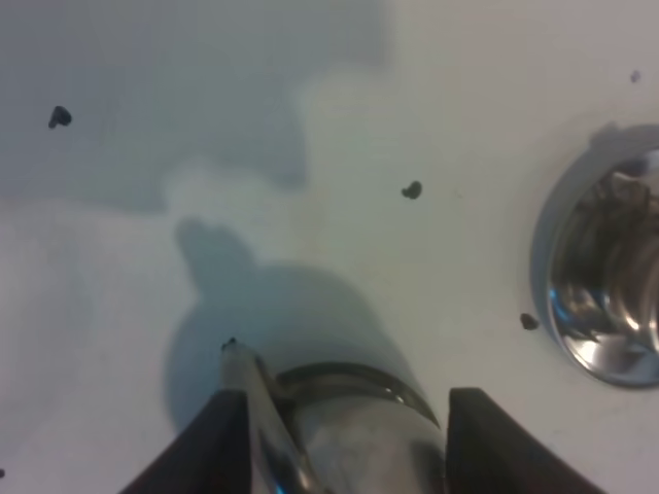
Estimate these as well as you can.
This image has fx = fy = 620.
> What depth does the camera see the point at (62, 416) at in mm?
~205 millimetres.
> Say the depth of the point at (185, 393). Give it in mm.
~213 millimetres.
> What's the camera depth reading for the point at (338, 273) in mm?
~216 millimetres.
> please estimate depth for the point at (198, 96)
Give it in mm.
~193 millimetres.
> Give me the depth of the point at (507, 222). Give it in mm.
~225 millimetres.
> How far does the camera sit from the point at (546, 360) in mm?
~243 millimetres.
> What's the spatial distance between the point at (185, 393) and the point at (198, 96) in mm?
~98 millimetres.
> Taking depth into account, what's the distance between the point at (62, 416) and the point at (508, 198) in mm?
~167 millimetres.
